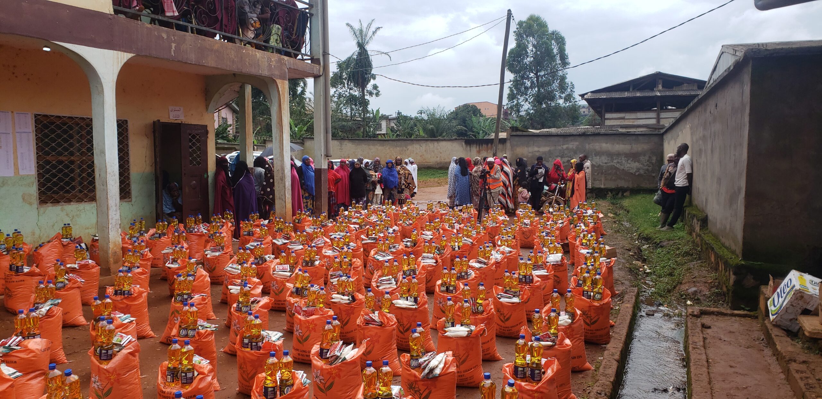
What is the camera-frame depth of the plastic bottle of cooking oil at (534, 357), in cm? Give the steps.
Edges: (536, 337), (535, 383)
True size across the line of sight: about 28.2 cm
Size in the image = sqrt((536 - 535)^2 + (383 - 337)^2) = 46 px
Focal length: about 530 px
Distance from the camera = focal length * true size / size in the image = 530 * 28.2 / 46 = 324.9 cm
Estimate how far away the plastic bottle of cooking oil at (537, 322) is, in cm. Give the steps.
Edges: (537, 308), (537, 336)
True size across the line of sight: about 20.1 cm
Size in the image = 336 - 308 = 28 px
Distance from the camera = focal length * true size / size in the image = 530 * 20.1 / 28 = 380.5 cm
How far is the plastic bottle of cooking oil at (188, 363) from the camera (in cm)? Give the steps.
Edges: (184, 340), (188, 386)
True size across the line of sight: about 27.3 cm
Size in the image = sqrt((188 - 184)^2 + (386 - 340)^2) = 46 px
Distance from the camera = focal length * true size / size in the image = 530 * 27.3 / 46 = 314.5 cm
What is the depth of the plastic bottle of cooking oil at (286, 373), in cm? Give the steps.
Edges: (286, 349), (286, 394)
True size across the line of sight: about 25.2 cm
Size in the image = 394 - 349 = 45 px
Distance from the camera = focal length * true size / size in the image = 530 * 25.2 / 45 = 296.8 cm
